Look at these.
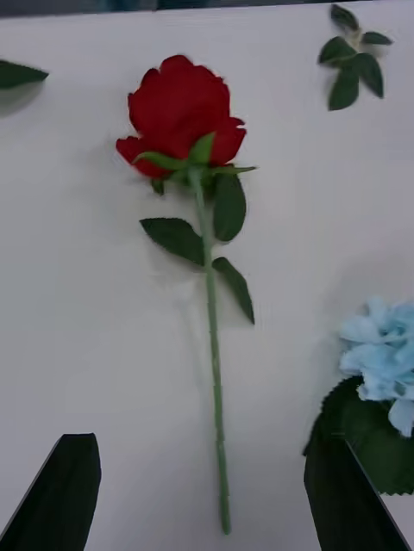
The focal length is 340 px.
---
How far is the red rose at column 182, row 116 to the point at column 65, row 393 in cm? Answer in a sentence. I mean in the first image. It's about 19.1 cm.
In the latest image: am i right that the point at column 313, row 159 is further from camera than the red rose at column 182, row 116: Yep.
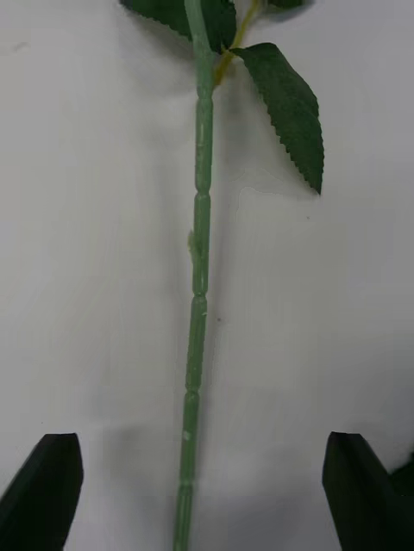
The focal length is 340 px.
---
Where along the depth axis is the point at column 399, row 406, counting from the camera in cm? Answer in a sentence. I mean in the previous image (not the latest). The point at column 399, row 406 sits about 23.3 cm away.
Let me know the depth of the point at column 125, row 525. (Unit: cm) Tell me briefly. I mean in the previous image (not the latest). Depth: 20.3 cm.
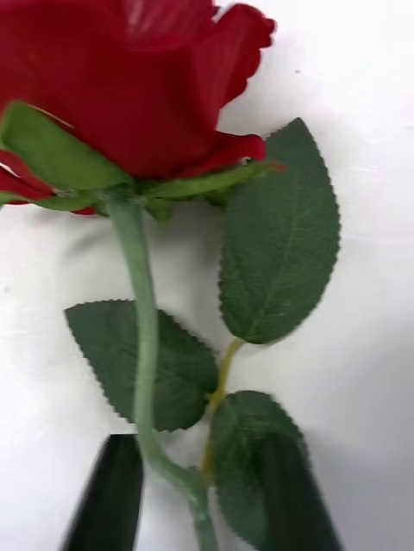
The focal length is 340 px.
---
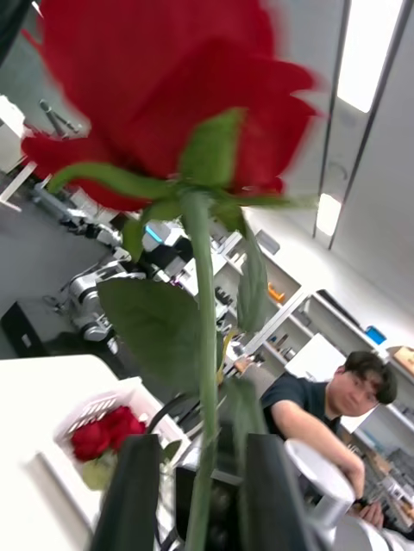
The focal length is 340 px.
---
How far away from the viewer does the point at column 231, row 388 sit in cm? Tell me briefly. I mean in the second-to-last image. Looks like 11.2 cm.
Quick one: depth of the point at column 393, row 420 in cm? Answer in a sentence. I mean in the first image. The depth is 23.1 cm.
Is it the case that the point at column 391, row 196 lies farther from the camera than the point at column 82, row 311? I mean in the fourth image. Yep.
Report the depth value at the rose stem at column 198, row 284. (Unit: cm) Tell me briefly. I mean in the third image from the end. Looks like 12.4 cm.
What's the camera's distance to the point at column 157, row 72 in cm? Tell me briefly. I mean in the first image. 22.0 cm.
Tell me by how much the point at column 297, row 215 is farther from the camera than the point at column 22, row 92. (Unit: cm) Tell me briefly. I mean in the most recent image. by 126.1 cm
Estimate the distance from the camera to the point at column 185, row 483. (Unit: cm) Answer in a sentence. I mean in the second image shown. I'd say 12.1 cm.
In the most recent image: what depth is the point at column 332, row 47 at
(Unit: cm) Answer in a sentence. The point at column 332, row 47 sits about 244.6 cm away.
